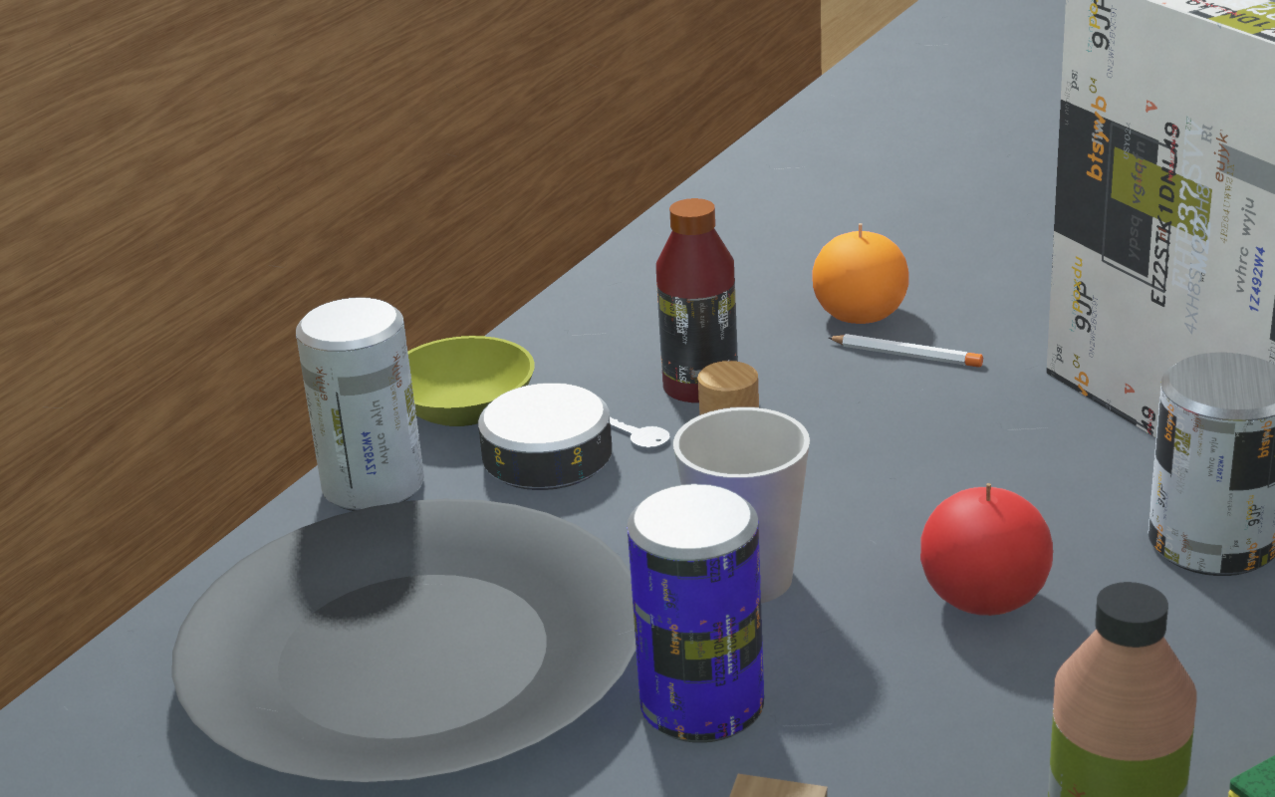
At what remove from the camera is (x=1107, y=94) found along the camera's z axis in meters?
1.181

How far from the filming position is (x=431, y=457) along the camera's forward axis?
1269mm

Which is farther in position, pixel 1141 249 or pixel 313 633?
pixel 1141 249

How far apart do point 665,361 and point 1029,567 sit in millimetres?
347

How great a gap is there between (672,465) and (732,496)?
0.264 meters

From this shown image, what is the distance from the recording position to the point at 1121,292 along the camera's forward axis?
122.4 centimetres

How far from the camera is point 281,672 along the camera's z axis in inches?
42.05

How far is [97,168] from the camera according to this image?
148.7cm

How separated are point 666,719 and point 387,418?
297 mm

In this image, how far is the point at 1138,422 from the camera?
1247mm

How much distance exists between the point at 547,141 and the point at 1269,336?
1070 mm

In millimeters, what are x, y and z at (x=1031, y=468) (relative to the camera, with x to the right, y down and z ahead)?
(249, 44, 1214)

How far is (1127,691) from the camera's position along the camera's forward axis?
2.709ft

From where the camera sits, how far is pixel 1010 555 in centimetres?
104.3

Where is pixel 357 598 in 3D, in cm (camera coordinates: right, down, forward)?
(-16.4, 11.7, 112.7)

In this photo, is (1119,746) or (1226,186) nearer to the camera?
(1119,746)

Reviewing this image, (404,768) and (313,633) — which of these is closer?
(404,768)
